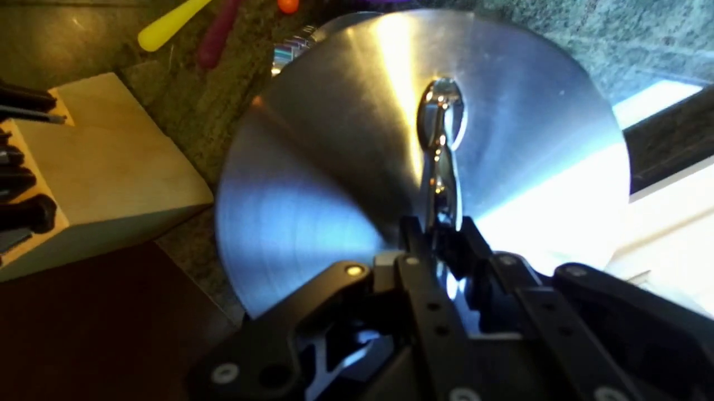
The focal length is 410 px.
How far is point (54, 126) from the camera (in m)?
0.330
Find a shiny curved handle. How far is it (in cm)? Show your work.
Location: (442, 112)
Edge pixels: (441, 78), (441, 228)
Span in pixels = 228 - 78 = 150 px
Real span: about 6.0 cm
Depth = focal length * real span / span in pixels = 410 * 6.0 / 150 = 16.4 cm
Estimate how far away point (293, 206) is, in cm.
17.1
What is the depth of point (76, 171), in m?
0.326
